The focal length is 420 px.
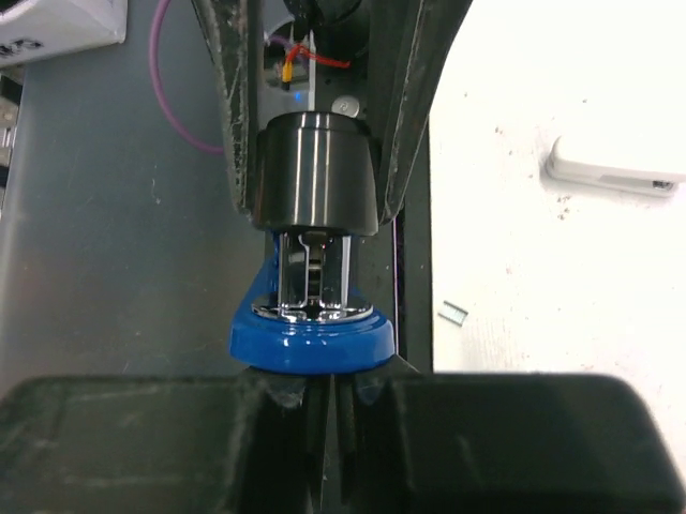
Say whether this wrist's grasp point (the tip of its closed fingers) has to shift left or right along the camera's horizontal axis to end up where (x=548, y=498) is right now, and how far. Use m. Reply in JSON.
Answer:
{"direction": "right", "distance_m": 0.017}

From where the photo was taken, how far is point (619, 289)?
1.149 feet

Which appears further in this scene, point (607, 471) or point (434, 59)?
point (434, 59)

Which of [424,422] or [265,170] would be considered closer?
[424,422]

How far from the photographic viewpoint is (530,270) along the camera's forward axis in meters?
0.371

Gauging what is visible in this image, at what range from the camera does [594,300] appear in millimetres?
353

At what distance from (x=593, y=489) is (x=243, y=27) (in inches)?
3.37

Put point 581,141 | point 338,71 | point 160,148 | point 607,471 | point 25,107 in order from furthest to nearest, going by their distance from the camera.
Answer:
point 25,107 > point 160,148 > point 338,71 > point 581,141 > point 607,471

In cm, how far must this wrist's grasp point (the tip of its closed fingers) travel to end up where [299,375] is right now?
6.8

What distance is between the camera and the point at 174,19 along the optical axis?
530 millimetres

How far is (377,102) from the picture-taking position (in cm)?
9.3

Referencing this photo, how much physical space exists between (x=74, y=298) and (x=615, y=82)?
23.97 inches

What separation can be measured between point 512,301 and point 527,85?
0.687 ft

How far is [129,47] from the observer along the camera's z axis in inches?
21.20

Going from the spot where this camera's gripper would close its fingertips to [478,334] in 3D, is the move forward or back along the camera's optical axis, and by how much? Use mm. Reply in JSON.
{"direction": "forward", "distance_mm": 222}

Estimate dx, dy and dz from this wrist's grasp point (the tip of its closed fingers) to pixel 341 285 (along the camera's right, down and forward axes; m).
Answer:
(0.003, -0.012, -0.055)

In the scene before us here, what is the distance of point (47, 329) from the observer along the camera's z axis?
19.24 inches

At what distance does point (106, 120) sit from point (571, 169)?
527 millimetres

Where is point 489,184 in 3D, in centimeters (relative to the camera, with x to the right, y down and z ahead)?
(13.9, -6.6, 39.4)

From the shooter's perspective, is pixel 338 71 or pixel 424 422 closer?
pixel 424 422

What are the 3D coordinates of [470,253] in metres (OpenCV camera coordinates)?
(0.118, -0.002, 0.386)

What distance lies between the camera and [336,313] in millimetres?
93

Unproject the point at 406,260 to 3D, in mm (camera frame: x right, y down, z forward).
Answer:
(63, 5, 402)

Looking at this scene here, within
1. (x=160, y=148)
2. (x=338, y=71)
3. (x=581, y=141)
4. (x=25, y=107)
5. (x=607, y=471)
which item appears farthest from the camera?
(x=25, y=107)

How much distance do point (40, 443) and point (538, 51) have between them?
48.2 cm

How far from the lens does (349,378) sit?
83 mm

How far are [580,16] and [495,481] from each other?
1.637 feet
